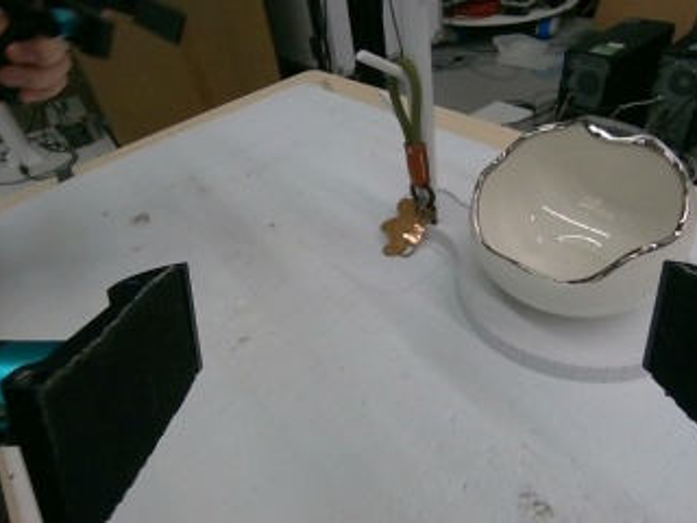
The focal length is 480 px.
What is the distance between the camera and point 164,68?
5.800ft

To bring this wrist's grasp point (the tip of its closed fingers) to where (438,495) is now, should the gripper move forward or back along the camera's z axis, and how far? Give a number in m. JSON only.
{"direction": "forward", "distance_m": 0.139}

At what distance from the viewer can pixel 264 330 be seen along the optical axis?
36.6 cm

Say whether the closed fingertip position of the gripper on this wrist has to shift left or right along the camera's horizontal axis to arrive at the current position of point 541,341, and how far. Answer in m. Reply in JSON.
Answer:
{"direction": "right", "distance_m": 0.111}

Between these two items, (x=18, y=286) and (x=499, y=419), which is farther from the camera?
(x=18, y=286)

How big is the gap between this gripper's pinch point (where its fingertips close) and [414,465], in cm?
19.0

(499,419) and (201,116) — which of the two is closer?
(499,419)

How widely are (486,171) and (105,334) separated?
11.52 inches

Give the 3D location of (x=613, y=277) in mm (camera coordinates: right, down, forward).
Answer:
(144, 9, 249)

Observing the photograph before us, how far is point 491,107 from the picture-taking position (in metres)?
2.13

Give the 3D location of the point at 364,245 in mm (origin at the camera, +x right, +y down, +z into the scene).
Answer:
(15, -15, 425)

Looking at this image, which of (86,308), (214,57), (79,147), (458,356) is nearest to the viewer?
(458,356)

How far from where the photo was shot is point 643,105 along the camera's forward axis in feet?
5.20

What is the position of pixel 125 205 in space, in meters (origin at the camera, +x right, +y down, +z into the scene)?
(-0.253, -0.063, 0.549)

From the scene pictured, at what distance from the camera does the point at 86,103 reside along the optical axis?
2.30 meters

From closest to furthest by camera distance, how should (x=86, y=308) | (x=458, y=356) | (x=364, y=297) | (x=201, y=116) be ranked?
1. (x=458, y=356)
2. (x=364, y=297)
3. (x=86, y=308)
4. (x=201, y=116)

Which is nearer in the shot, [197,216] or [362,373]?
[362,373]

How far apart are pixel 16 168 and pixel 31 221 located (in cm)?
191.9

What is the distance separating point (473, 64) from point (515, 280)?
2.66 m

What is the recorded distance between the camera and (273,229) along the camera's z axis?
1.526 feet

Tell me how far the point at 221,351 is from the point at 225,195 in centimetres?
22.8

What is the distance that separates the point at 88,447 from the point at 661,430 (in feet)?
0.96

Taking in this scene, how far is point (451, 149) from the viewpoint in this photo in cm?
53.2

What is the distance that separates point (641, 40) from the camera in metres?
1.54

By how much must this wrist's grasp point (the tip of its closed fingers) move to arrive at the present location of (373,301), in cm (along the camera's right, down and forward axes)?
(0.6, 2.5, 25.8)

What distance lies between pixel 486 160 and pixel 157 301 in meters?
0.47

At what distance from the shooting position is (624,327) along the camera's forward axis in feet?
0.97
